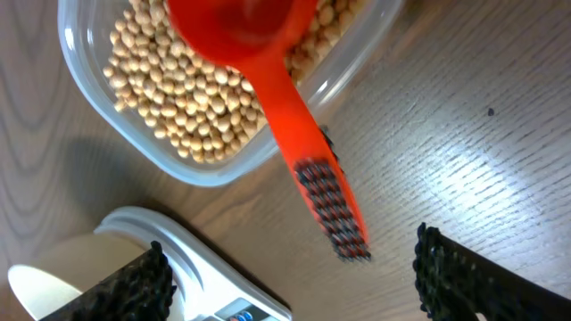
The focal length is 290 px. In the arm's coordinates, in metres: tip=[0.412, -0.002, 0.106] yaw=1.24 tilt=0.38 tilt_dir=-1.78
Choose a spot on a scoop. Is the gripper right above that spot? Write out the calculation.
Scoop: pixel (243, 32)
Going straight down, the gripper lands at: (311, 209)
Offset right in the image ≈ -0.039 m
Offset up in the image ≈ 0.067 m
Image right, in the arm's axes = (cos(yaw), sin(yaw)) = (cos(1.24), sin(1.24)) = (0.325, 0.946)
Image up, in the arm's axes = (-sin(yaw), cos(yaw)) = (-0.946, 0.325)
Move = offset right × image right + offset up × image up = -0.039 × (0.325, 0.946) + 0.067 × (-0.946, 0.325) = (-0.076, -0.015) m
Goal = tip + move = (0.412, -0.002) + (-0.076, -0.015) = (0.336, -0.017) m
Length of the move = √((-0.076)² + (-0.015)²) = 0.077 m
Lined up (within 0.02 m)? 0.077 ≥ 0.02, so no
